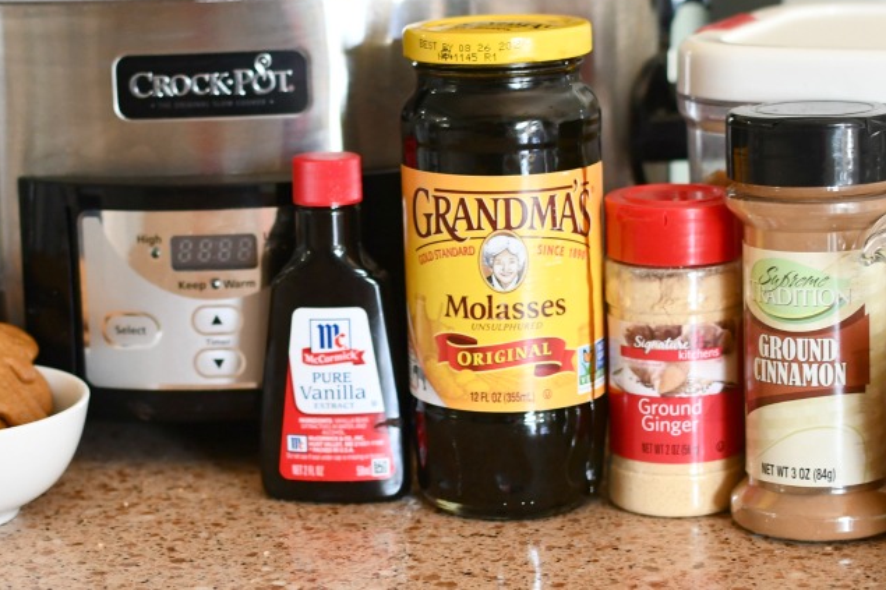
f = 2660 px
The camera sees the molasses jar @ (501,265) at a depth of 0.87 meters.
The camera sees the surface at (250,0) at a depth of 0.93 meters.
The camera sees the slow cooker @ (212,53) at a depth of 0.93 meters.
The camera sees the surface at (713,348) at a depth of 0.88 meters.
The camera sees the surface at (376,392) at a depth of 0.90 meters.
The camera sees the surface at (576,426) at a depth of 0.89 meters.
